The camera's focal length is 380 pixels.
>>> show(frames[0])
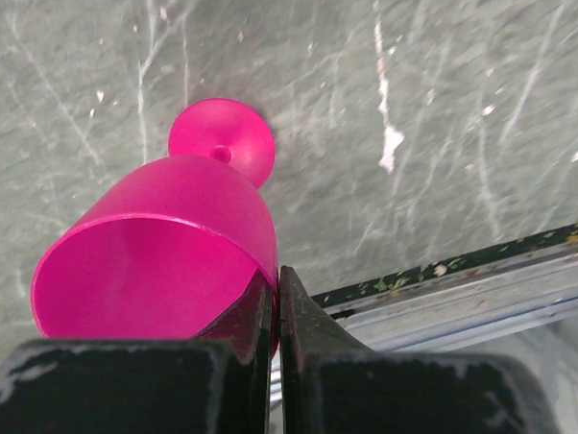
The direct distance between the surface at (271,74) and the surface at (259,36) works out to 2.5 cm.
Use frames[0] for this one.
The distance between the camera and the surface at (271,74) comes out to 25.8 cm.
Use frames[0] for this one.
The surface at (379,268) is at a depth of 35.1 cm.
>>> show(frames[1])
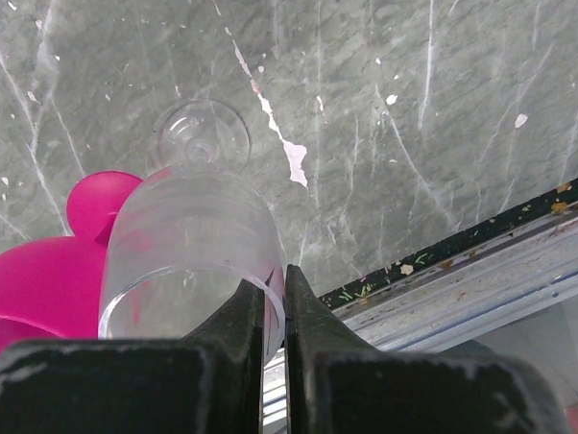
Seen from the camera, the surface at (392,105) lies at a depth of 27.7 cm.
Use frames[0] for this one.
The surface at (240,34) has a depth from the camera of 24.4 cm.
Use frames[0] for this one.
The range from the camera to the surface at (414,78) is 27.7 cm.
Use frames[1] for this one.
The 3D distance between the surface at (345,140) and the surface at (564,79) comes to 17.0 cm.
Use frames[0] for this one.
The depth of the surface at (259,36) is 24.7 cm.
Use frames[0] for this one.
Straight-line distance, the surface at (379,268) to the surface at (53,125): 28.6 cm.
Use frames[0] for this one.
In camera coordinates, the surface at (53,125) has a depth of 24.8 cm.
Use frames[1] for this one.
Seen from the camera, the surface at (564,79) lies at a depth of 28.3 cm.
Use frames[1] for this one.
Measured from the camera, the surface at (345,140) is 28.4 cm away.
